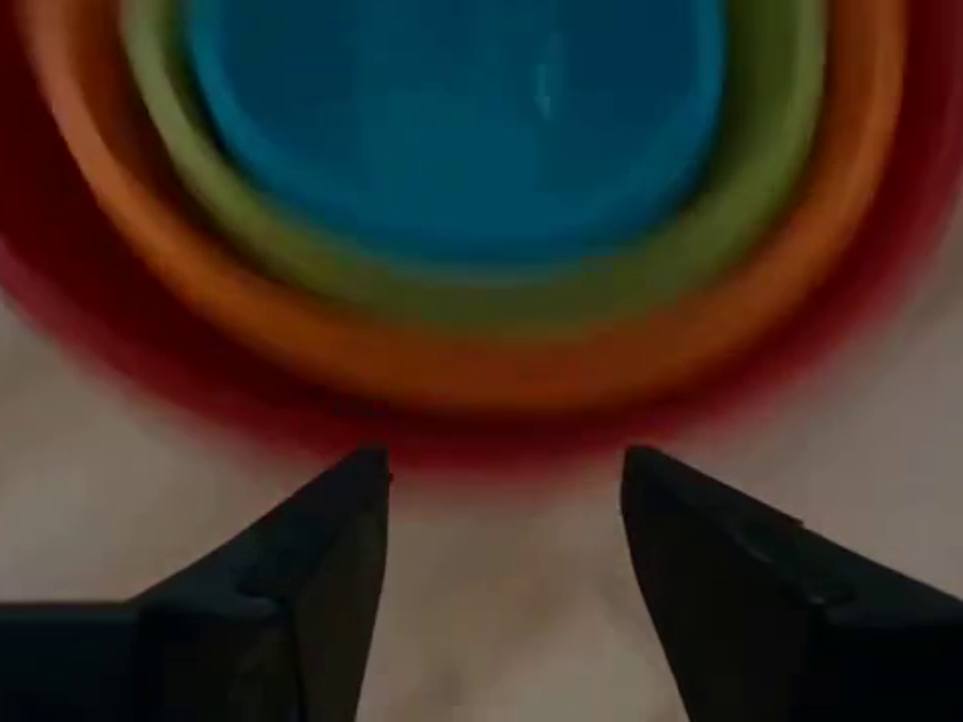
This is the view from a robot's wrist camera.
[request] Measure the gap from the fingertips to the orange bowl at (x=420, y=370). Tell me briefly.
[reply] Around 4.8 cm, I'd say.
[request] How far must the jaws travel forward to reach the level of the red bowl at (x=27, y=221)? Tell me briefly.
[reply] 5.0 cm ahead.
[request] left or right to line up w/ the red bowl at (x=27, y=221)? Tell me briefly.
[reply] Going by the photo, left.
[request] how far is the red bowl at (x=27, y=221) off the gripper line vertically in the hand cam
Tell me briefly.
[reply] Target offset 3.7 cm up.
